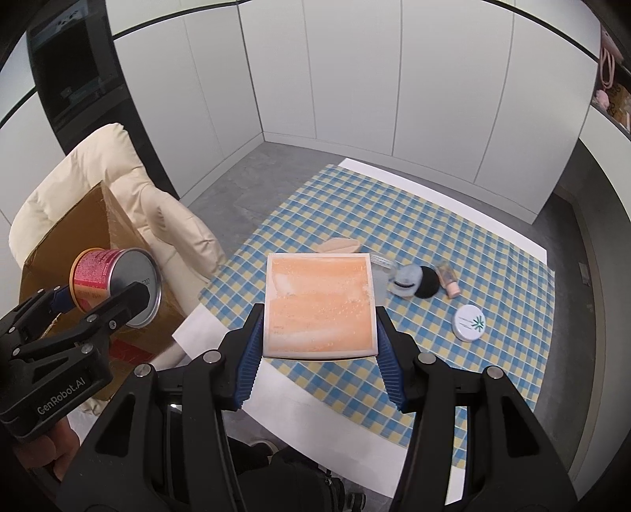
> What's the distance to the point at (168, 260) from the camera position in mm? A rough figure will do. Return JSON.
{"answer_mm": 488}
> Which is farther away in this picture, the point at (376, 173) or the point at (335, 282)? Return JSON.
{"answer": "point at (376, 173)"}
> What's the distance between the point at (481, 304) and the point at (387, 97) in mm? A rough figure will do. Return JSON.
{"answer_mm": 1037}
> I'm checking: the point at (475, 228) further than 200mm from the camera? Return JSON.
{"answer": true}
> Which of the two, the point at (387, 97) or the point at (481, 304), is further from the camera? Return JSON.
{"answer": "point at (387, 97)"}
